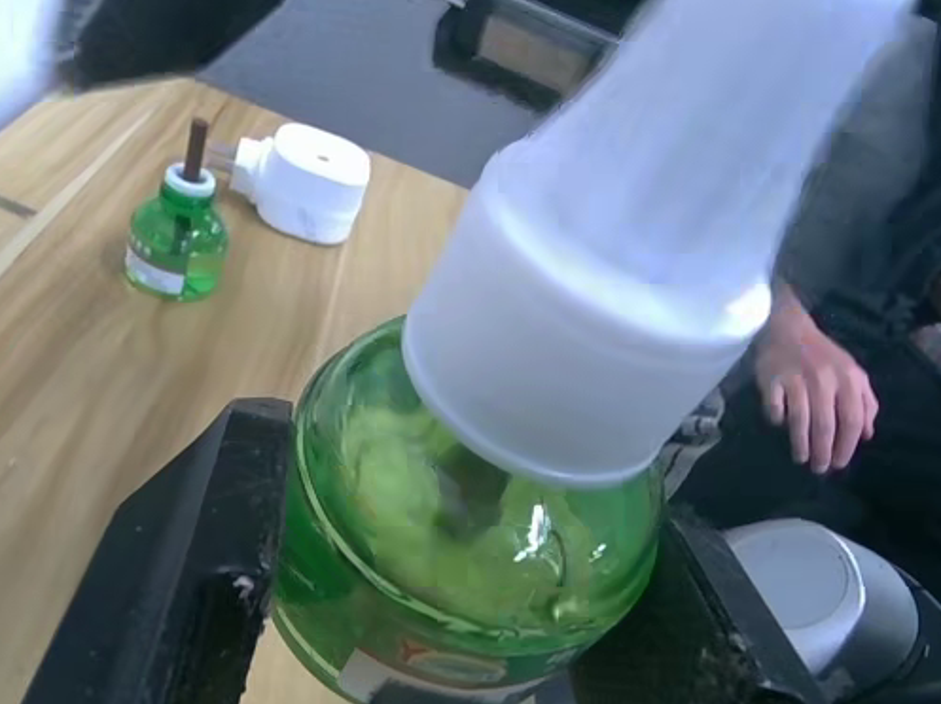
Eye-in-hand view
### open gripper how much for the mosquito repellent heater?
~7.3 centimeters.

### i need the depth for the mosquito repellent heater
~39.8 centimeters.

